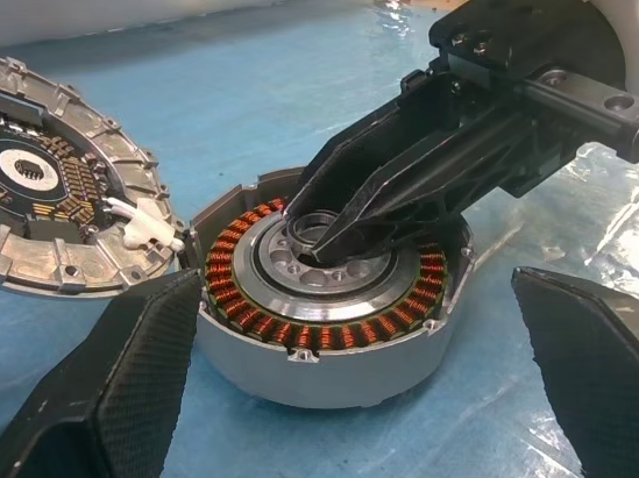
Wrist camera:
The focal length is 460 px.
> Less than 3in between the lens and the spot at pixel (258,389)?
nope
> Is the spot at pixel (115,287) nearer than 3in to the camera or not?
nope
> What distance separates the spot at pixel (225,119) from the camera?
13.5in
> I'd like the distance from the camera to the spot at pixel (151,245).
5.3in
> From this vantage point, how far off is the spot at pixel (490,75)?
5.4in
